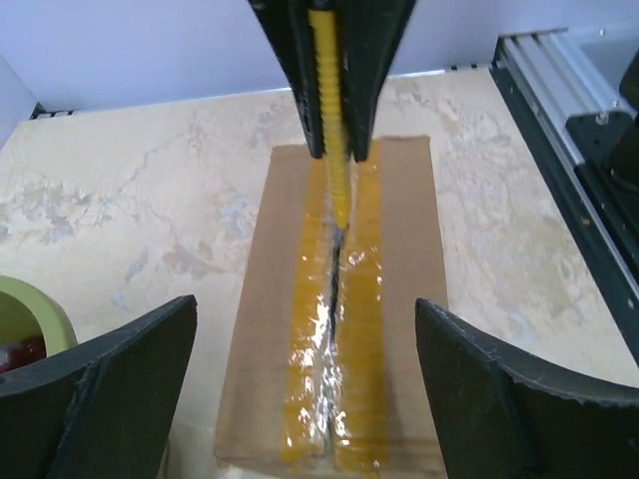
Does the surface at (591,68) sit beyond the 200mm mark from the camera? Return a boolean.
true
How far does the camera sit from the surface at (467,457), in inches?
3.8in
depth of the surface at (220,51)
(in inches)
22.6in
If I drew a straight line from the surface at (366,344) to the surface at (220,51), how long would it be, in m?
0.539m
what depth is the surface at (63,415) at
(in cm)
7.2cm
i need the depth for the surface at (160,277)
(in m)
0.398m
